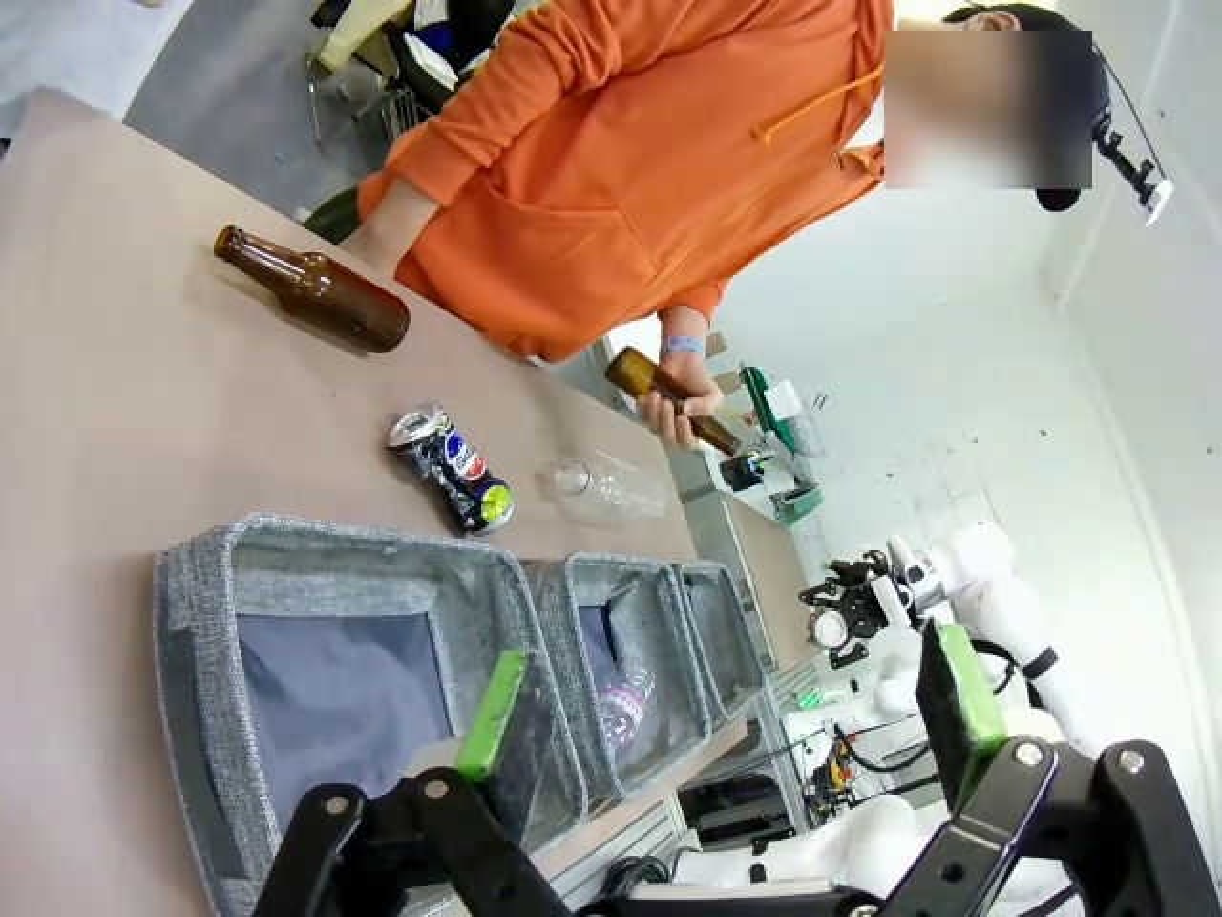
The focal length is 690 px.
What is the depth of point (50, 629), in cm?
25.6
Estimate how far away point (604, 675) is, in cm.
77.3
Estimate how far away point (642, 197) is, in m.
0.737
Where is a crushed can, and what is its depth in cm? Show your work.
Position in the image: (451, 469)
Endpoints: (404, 415), (503, 524)
Span in pixels = √((503 − 404)² + (524 − 415)²) = 147 px
Physical span ≈ 13.1 cm
Depth = focal length × physical span ÷ span in pixels = 690 × 13.1 ÷ 147 = 61.5 cm
